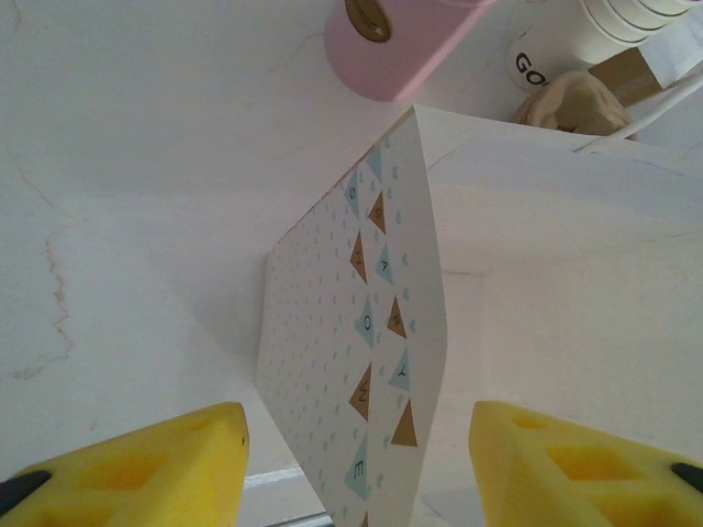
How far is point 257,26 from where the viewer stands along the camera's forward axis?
372 mm

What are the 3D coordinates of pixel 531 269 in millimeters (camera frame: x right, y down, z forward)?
(146, 5, 351)

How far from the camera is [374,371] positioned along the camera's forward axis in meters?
0.12

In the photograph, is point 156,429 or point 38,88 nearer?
point 156,429

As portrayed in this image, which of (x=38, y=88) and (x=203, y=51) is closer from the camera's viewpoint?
(x=38, y=88)

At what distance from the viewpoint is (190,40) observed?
0.35 metres

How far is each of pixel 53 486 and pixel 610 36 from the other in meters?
0.44

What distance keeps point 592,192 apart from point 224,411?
15.5 cm

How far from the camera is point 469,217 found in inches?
8.24

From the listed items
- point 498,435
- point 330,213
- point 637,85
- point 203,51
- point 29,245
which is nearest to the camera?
point 498,435

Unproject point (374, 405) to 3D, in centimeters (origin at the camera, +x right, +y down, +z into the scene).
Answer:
(0.6, 4.0, 12.1)

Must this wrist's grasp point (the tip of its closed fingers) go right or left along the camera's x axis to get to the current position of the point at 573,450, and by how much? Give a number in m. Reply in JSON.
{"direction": "right", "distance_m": 0.035}

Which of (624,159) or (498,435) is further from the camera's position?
(624,159)

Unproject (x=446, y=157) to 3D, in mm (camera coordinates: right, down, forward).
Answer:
(29, -32, 132)

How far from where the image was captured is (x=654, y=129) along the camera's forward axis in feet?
1.65

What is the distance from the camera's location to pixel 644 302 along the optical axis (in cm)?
26.1

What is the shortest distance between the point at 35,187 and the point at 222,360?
185 millimetres

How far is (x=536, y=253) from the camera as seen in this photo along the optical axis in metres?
0.30

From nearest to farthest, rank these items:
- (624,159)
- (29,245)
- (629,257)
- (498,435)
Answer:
1. (498,435)
2. (624,159)
3. (629,257)
4. (29,245)

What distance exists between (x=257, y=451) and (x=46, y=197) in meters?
0.25

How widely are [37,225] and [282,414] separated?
23.4 centimetres

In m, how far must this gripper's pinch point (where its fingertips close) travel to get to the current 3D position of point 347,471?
0.04

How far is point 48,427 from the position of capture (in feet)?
0.98

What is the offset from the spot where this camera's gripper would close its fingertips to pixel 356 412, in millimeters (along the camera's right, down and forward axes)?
(0, 11, 38)

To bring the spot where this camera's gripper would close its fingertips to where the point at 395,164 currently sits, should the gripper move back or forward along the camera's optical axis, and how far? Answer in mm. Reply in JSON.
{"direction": "forward", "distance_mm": 20}

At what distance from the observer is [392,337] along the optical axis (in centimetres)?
11.8

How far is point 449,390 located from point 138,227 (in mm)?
296
